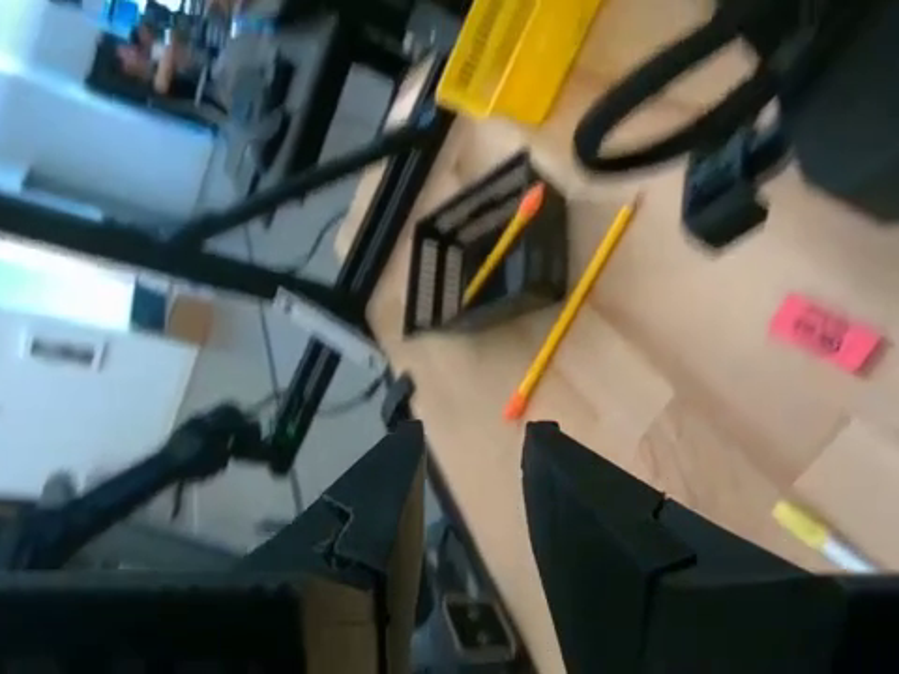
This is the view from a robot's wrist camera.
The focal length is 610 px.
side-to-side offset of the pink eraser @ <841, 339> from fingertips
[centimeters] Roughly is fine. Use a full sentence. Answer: The lateral offset of the pink eraser @ <841, 339> from the gripper fingertips is 18 centimeters to the right.
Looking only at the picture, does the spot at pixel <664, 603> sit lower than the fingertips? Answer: Yes.
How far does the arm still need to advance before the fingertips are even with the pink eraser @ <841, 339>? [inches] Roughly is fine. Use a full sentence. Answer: The remaining forward travel before the fingers are even with the pink eraser @ <841, 339> is 6 inches.
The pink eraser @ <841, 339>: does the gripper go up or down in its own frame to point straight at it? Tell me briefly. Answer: Move the gripper down.
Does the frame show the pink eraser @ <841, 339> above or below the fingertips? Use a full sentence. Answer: The pink eraser @ <841, 339> appears above the fingertips in the frame.
